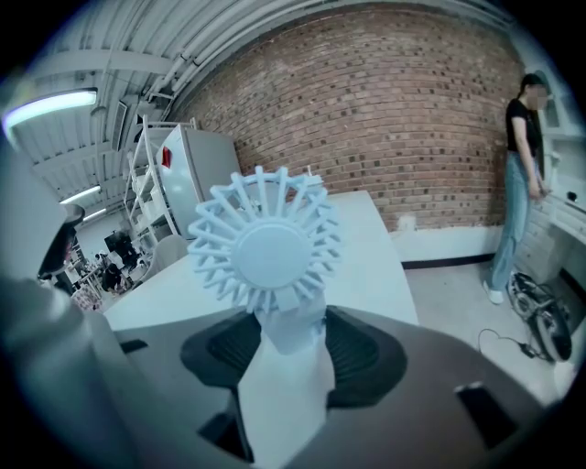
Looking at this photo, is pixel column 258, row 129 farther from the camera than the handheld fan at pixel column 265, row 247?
Yes.
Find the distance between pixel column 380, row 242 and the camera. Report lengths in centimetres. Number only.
24
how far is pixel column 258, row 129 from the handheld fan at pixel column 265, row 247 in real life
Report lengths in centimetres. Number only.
141
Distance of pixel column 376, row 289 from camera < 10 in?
Yes.
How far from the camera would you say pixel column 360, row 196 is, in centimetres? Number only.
68
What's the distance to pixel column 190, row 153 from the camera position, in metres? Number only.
0.74
